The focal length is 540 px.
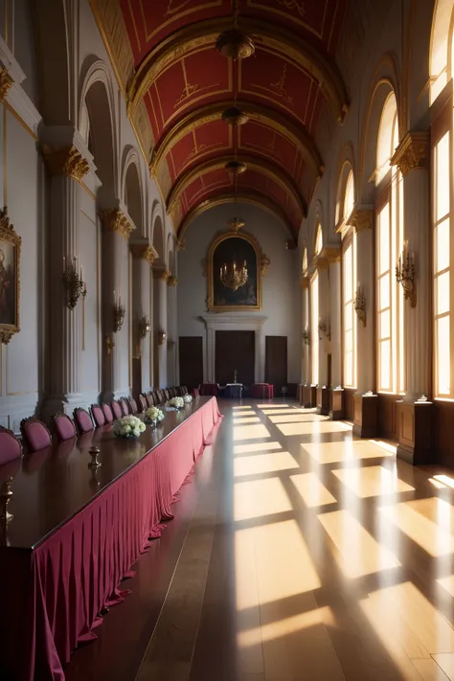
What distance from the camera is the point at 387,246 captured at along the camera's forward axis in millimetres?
10922

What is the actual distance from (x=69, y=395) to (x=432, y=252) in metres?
5.76

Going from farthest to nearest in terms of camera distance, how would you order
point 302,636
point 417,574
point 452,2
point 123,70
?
point 123,70 > point 452,2 > point 417,574 > point 302,636

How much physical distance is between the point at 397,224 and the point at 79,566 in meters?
8.95

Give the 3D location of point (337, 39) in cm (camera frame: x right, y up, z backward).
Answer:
(236, 642, -1156)

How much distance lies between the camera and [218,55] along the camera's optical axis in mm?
13312

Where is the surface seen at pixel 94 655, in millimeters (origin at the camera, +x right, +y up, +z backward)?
(-656, -1557, -2678)

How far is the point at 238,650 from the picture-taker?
2713 millimetres

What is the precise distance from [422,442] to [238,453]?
2.95 metres

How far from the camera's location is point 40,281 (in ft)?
26.2

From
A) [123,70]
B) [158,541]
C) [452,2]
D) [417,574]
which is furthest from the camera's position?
[123,70]

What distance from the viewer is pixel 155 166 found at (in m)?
16.0

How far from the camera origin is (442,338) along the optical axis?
7.78 metres

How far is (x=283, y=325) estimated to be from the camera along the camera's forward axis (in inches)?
976

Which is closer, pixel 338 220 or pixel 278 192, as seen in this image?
pixel 338 220

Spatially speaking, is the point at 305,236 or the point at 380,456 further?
the point at 305,236

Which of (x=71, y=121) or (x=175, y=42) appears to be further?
(x=175, y=42)

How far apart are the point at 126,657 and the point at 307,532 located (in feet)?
7.73

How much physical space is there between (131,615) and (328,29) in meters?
11.8

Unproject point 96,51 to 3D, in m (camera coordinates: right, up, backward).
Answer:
(-2.28, 5.04, -9.44)

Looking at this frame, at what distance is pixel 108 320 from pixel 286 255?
15.0 meters

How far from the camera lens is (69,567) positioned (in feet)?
8.74

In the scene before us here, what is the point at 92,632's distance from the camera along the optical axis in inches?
113
